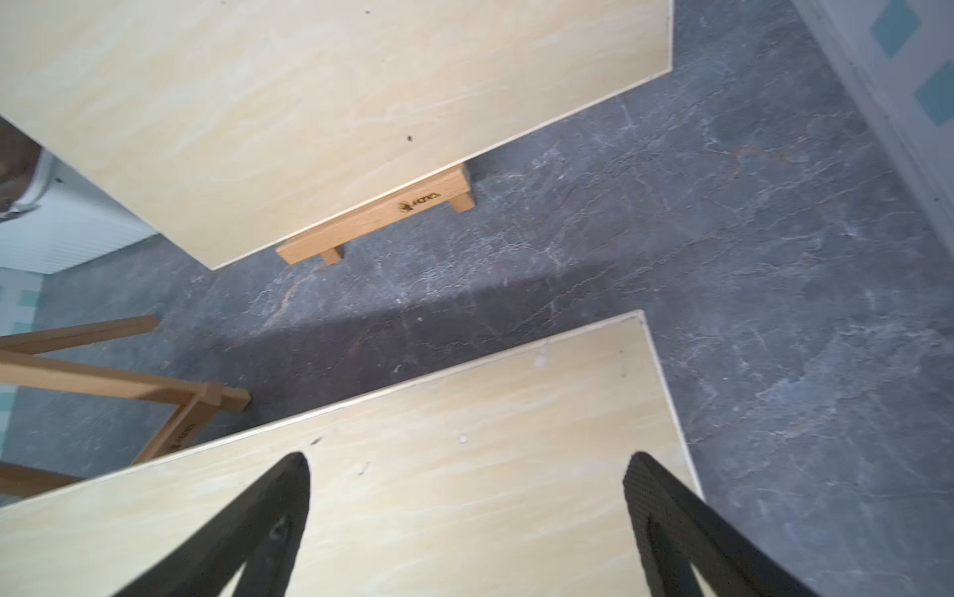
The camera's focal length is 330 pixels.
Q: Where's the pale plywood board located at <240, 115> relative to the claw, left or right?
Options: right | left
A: left
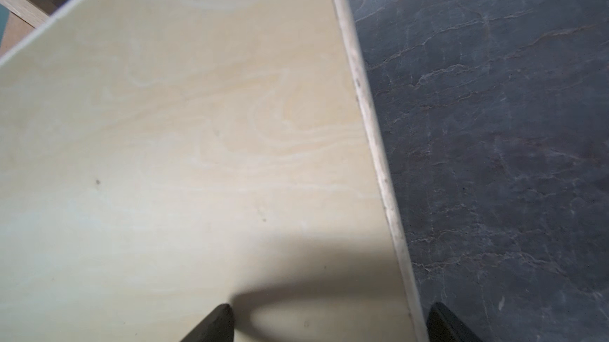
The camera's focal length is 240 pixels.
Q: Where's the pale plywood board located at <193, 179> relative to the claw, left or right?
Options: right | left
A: left
